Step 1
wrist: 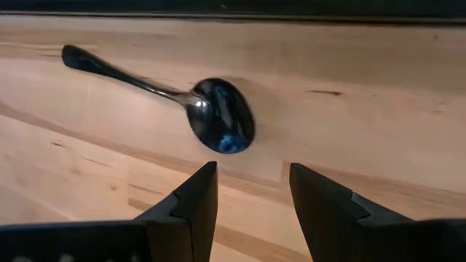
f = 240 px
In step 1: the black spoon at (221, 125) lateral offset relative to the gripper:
Left by 1.9 centimetres
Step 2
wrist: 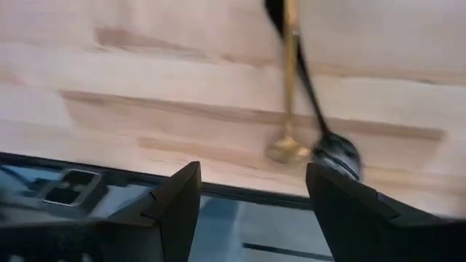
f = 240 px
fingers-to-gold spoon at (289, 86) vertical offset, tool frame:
Up by 2.4 centimetres
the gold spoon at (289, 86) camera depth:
18.1 centimetres
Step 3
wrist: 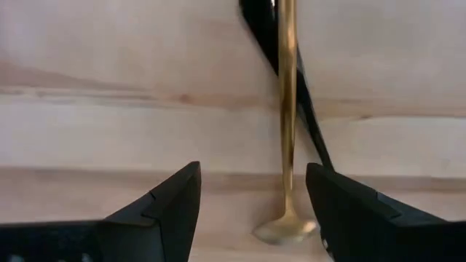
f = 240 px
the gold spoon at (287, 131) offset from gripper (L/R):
Right by 1.4 centimetres
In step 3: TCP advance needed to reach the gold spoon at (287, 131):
1.2 centimetres
